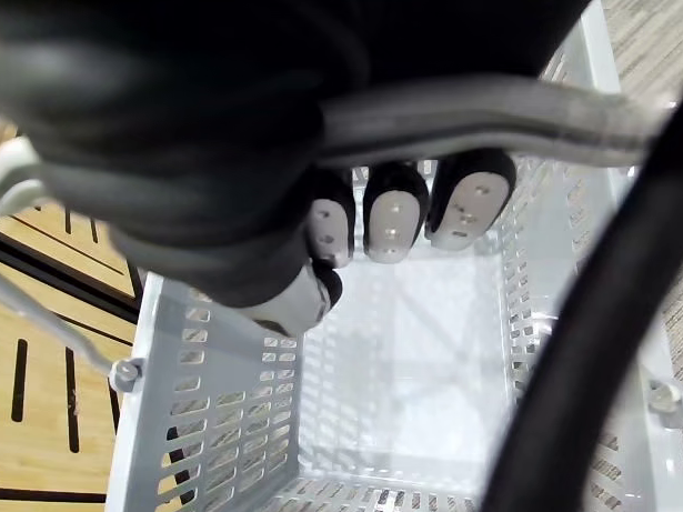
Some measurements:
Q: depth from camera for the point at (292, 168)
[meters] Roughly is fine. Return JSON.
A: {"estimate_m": 0.06}
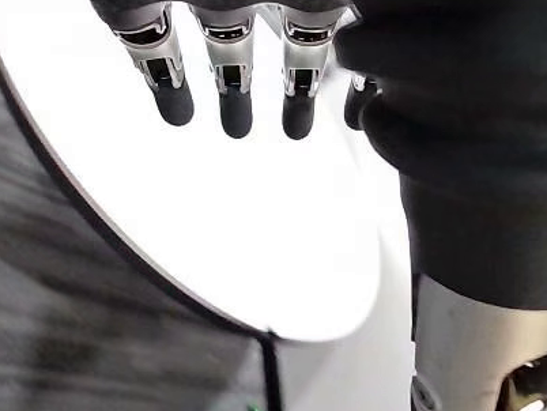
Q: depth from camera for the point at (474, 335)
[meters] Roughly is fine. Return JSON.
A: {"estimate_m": 0.08}
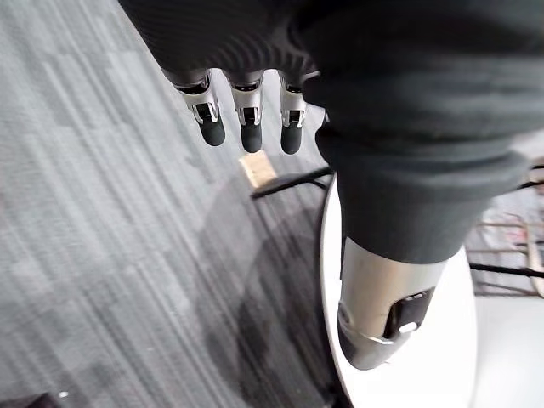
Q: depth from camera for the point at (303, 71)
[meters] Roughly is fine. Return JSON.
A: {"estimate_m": 0.09}
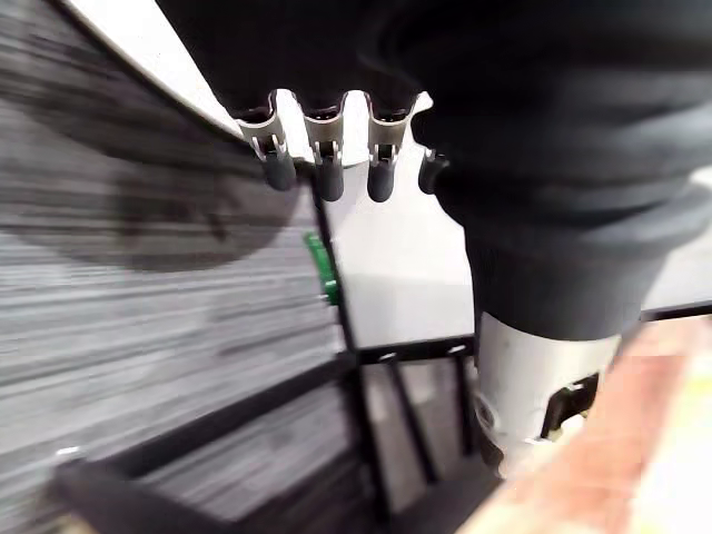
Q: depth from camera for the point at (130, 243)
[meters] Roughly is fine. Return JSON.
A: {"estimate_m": 0.61}
